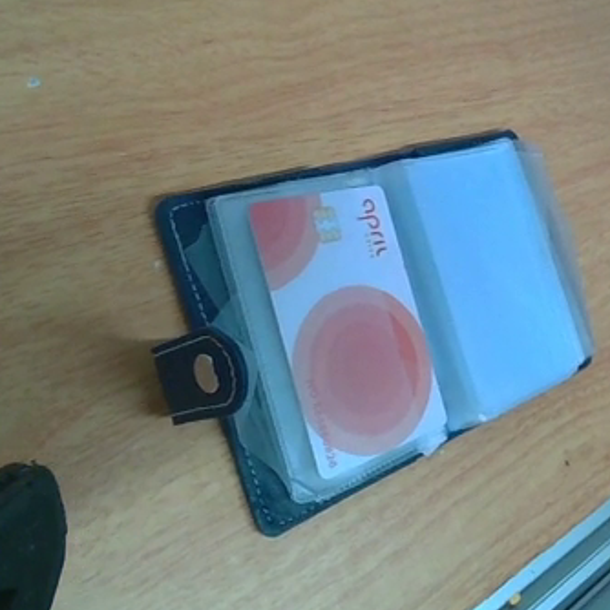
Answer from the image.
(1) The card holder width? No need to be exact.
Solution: Around 10 centimetres, I'd say.
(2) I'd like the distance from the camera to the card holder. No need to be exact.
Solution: Approximately 24 centimetres.
